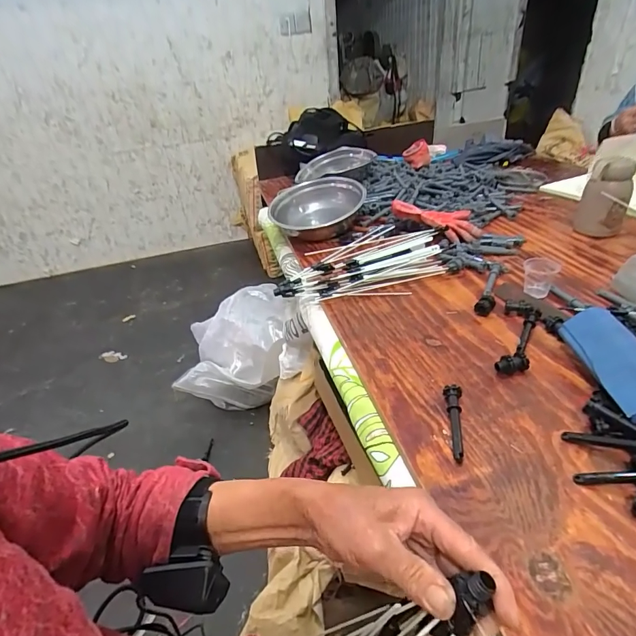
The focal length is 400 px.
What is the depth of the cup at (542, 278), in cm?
63.6
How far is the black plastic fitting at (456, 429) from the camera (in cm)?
43.9
